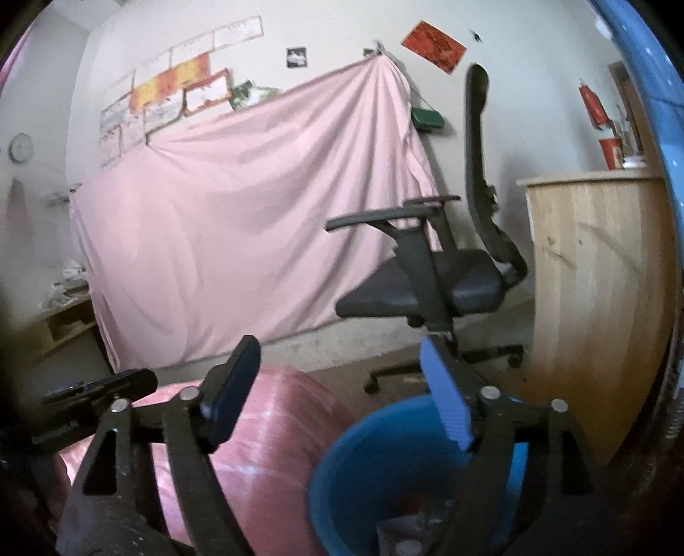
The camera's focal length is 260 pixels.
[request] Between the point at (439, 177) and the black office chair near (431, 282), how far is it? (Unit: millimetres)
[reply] Around 809 millimeters, point to point.
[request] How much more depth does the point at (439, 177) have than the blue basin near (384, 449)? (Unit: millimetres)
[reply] Depth difference is 798 millimeters.
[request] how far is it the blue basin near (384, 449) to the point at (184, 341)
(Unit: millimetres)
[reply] 1173 millimeters
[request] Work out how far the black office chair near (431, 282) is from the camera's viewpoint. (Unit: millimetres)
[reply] I'd estimate 477 millimeters.
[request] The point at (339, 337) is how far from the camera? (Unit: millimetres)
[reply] Estimated at 1216 millimeters.
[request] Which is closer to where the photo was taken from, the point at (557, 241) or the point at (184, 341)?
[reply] The point at (557, 241) is closest.
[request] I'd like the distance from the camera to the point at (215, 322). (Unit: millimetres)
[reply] It's roughly 1124 millimeters from the lens.
